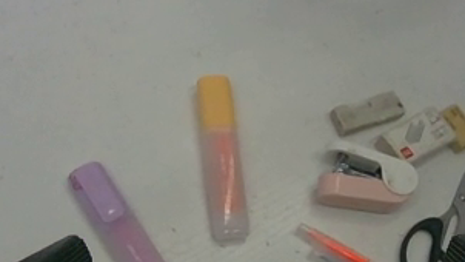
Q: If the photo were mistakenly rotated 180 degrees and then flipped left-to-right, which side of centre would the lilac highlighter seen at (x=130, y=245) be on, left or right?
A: left
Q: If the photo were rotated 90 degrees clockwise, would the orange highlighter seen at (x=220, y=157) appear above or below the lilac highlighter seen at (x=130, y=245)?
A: below
